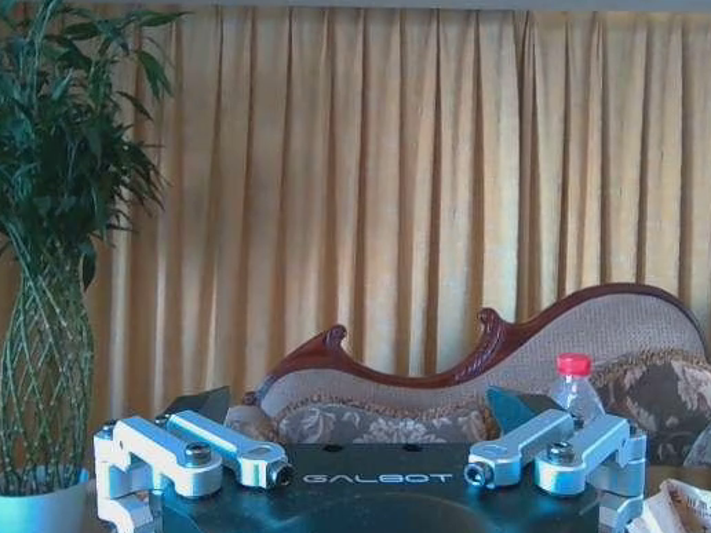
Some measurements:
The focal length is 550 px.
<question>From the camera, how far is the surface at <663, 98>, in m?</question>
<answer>about 2.633 m</answer>
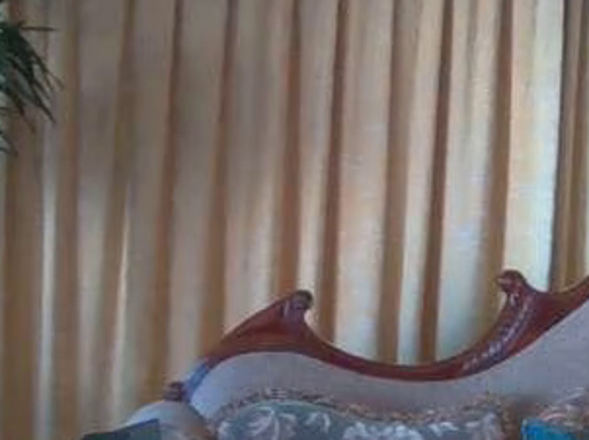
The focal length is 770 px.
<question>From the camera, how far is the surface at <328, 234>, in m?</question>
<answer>about 2.574 m</answer>
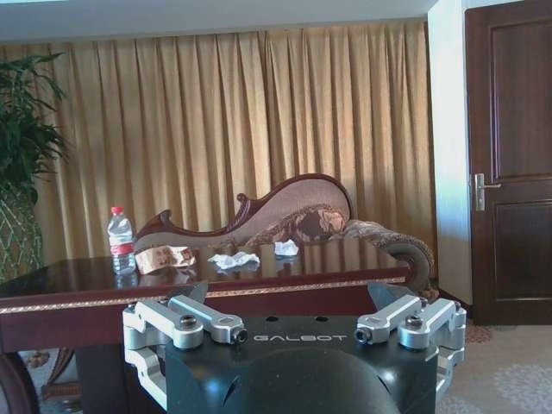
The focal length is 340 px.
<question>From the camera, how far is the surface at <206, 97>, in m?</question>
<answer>about 2.957 m</answer>
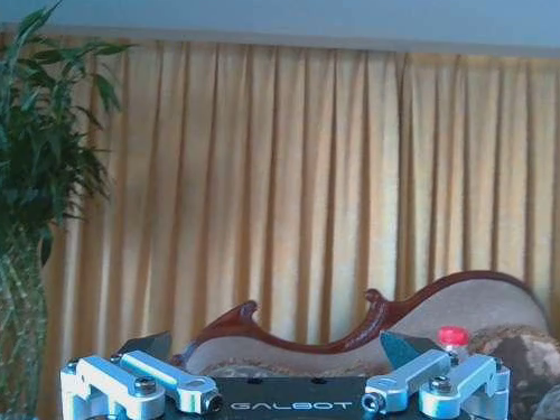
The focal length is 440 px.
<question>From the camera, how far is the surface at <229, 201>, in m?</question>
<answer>about 2.572 m</answer>
